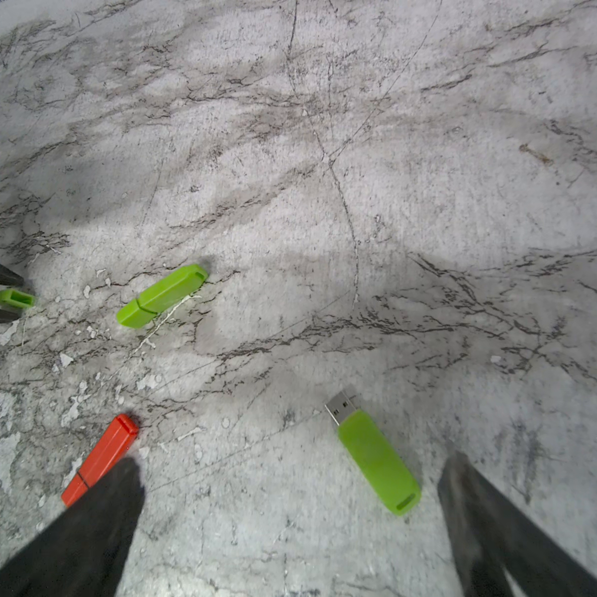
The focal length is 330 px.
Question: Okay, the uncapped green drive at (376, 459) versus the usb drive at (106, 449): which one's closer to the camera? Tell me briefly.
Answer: The uncapped green drive is nearer the lens.

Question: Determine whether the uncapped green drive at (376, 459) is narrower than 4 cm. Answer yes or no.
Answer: Yes.

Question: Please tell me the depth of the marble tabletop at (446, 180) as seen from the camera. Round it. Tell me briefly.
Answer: 20 cm, roughly.

